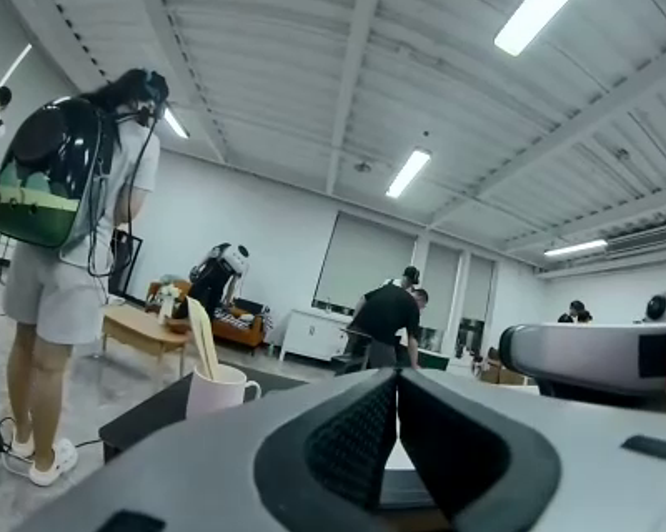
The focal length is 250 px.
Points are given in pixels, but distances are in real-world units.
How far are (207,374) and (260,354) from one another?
336.2 cm

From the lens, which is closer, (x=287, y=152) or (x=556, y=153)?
(x=556, y=153)

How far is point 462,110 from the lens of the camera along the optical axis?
182.4cm

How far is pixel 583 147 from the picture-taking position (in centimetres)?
149.6

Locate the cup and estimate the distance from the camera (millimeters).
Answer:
[222, 388], 350 millimeters

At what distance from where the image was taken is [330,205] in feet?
14.26

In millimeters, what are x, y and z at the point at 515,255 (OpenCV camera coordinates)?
(3539, -171, 4108)

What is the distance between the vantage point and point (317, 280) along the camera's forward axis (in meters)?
4.19

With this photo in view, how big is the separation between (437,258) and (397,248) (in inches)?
31.96

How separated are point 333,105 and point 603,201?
354.4cm

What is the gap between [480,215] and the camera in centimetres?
348.2

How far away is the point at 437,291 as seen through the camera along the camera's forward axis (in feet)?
14.38

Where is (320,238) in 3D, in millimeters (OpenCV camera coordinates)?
(-216, -460, 4267)

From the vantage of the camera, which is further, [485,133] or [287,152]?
[287,152]

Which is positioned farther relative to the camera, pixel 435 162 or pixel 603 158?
pixel 435 162

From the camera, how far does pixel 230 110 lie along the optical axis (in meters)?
2.86

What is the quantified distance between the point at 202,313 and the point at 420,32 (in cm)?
207.7

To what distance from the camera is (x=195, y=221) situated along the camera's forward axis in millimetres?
4048
